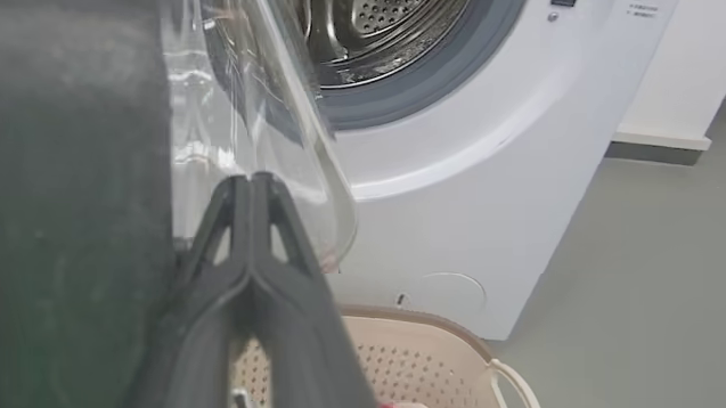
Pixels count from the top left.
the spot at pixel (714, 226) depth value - 122.0 cm
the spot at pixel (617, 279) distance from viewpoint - 102.2 cm
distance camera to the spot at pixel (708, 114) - 134.9 cm
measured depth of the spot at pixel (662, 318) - 96.6 cm
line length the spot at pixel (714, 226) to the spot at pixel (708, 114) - 28.3 cm
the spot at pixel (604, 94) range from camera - 59.1 cm
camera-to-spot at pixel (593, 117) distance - 60.7 cm
